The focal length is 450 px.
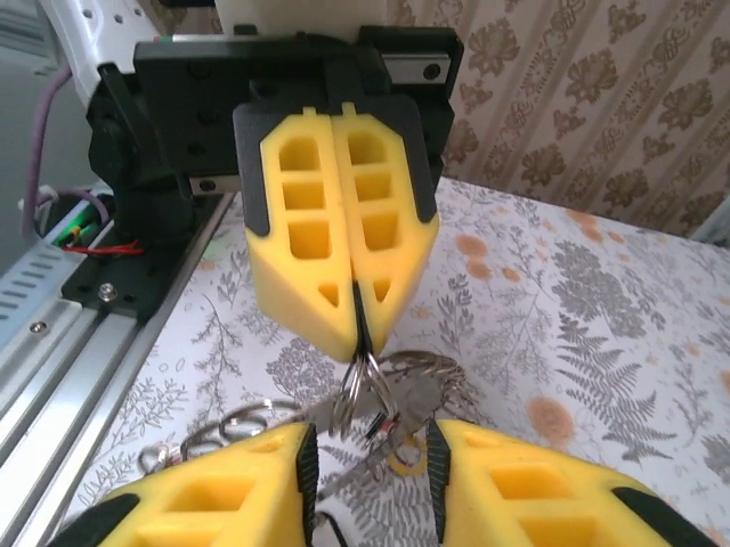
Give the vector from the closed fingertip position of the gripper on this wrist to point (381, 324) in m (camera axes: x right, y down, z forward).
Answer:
(0.002, -0.023, 0.016)

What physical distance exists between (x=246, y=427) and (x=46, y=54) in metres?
0.64

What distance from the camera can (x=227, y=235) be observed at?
1.434 ft

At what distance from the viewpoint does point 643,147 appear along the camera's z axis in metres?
0.65

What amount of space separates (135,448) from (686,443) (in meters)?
0.43

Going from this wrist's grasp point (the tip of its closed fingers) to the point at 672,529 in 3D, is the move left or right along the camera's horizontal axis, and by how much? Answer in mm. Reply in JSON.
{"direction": "right", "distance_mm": 37}

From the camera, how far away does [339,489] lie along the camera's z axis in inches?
11.29

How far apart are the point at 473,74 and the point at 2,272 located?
1.874 feet

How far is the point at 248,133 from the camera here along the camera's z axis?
0.12 metres

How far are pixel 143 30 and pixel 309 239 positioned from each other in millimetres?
296

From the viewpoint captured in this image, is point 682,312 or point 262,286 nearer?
point 262,286

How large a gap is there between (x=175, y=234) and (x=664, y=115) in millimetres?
659

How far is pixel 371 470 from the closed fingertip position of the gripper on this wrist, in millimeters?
222

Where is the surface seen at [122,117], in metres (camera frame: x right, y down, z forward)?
(-0.167, -0.106, 0.300)

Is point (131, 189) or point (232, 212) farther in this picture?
point (232, 212)

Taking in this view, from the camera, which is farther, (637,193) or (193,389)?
(637,193)

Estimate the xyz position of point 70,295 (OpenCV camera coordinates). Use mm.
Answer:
(-228, 17, 337)

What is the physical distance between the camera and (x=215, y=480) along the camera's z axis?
7.2cm

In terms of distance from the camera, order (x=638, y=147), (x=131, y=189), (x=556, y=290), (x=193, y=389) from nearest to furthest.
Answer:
(x=193, y=389)
(x=131, y=189)
(x=556, y=290)
(x=638, y=147)

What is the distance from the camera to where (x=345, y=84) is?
0.13 meters

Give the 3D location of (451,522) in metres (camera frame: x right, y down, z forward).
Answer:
(0.015, 0.046, 0.082)

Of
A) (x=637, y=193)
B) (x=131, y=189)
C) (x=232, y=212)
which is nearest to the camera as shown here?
(x=131, y=189)

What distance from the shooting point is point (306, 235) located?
0.12 metres

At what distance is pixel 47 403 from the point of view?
0.937 feet

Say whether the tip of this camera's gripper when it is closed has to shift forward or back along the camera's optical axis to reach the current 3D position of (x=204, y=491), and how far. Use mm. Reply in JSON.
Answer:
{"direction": "back", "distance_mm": 22}

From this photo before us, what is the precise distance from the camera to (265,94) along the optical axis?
13.1cm

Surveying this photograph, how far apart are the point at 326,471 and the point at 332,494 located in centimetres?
1.5
